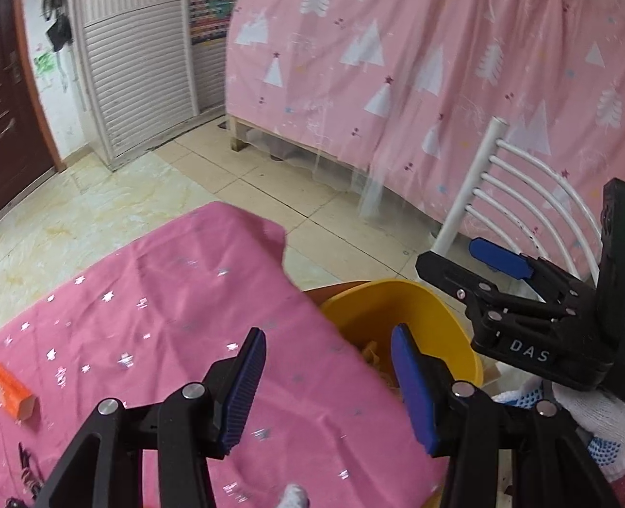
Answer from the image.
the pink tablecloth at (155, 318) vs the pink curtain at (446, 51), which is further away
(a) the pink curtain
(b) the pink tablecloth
a
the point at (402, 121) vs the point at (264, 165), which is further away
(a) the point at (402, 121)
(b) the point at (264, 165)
b
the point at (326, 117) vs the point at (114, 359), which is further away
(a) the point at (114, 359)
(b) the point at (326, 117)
b
